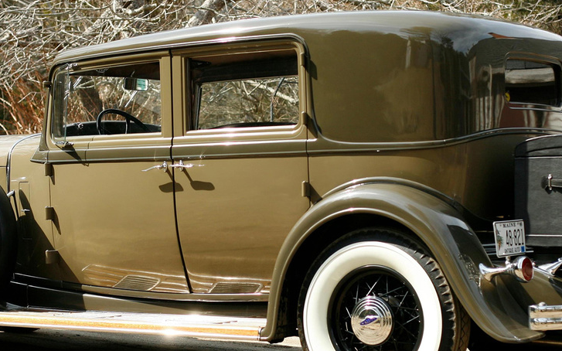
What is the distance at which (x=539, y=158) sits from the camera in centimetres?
451

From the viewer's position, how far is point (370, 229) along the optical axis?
4482mm

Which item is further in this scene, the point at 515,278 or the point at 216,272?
the point at 216,272

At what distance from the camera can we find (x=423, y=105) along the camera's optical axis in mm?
4547

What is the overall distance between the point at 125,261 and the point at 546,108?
2586mm

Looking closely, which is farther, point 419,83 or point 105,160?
point 105,160

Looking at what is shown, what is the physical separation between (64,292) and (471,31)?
2.94 metres

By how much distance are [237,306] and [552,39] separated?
2.34 metres

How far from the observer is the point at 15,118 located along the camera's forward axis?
13048 mm

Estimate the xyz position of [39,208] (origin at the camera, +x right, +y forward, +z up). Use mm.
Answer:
(-1554, 5785, -211)

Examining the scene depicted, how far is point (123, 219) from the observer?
541 centimetres

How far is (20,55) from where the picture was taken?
533 inches

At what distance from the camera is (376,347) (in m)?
4.52

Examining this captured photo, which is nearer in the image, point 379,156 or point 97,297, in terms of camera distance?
point 379,156

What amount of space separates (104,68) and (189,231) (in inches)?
49.9

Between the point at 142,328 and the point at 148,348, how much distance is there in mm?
1861

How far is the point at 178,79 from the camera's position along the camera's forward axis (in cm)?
525

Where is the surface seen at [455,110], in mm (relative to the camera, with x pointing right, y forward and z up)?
(861, 4542, 322)

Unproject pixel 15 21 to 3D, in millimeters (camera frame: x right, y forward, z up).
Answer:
(-3843, 13047, 2236)

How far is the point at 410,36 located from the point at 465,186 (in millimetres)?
800

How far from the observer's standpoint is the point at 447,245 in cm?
416
